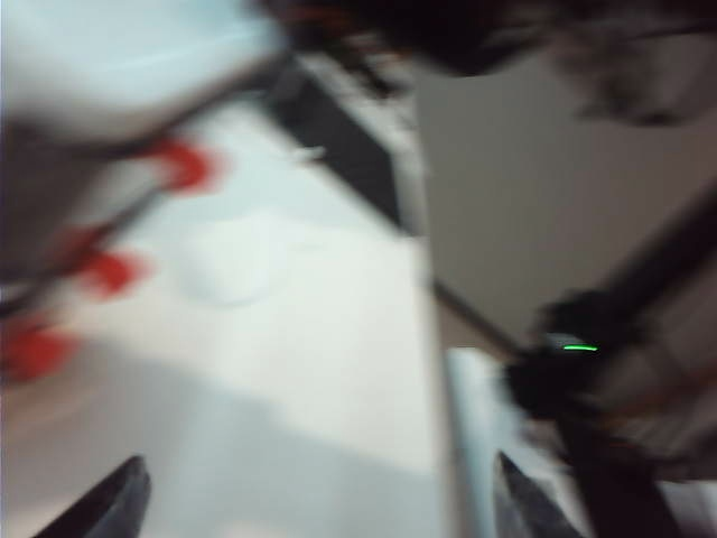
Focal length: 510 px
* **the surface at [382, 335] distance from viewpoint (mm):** 463
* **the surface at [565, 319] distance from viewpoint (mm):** 497
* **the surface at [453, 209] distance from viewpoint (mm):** 1973
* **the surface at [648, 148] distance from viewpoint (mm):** 1716
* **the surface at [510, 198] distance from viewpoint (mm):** 1906
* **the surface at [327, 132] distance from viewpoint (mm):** 691
